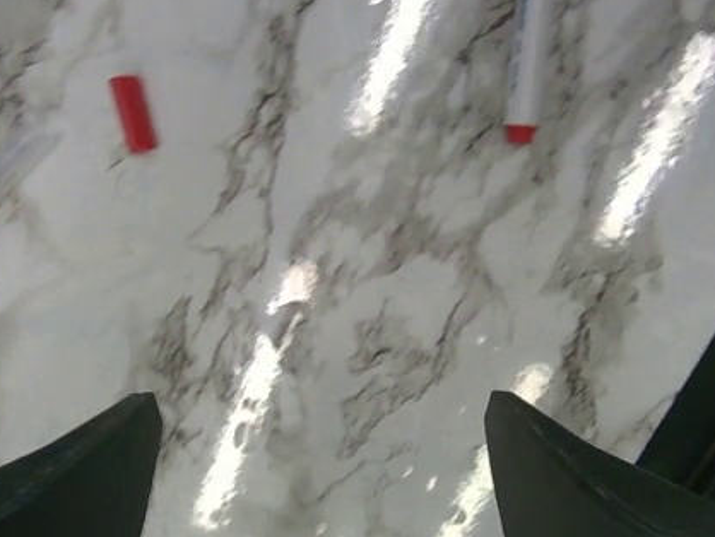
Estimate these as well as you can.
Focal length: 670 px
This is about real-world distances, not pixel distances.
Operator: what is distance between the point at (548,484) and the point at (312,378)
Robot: About 20.0 cm.
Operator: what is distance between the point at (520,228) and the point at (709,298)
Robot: About 8.0 cm.
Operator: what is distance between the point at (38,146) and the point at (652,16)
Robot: About 25.4 cm.
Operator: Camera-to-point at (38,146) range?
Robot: About 29.5 cm.
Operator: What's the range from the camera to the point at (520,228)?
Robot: About 27.4 cm.
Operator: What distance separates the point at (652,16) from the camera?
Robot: About 25.6 cm.
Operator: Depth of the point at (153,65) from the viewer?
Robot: About 28.3 cm.
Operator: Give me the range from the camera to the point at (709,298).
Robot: About 26.8 cm.
